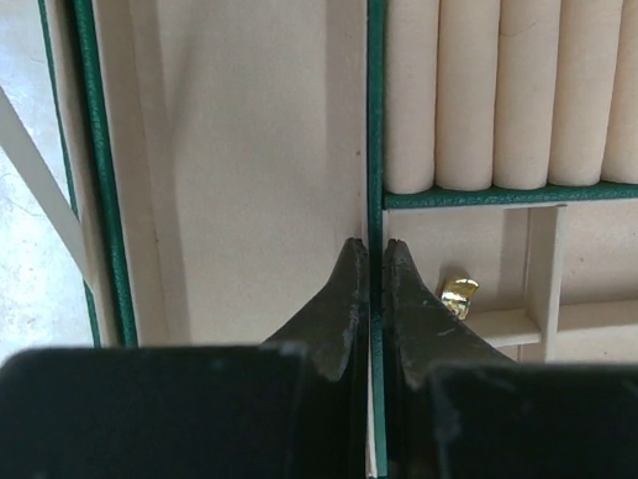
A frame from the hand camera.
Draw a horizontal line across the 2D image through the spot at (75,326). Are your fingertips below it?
No.
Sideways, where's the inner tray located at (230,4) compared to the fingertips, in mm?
40 mm to the left.
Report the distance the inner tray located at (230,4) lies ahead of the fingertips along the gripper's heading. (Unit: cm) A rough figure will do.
Approximately 5 cm.
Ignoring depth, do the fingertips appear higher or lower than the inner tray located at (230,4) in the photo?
Lower.
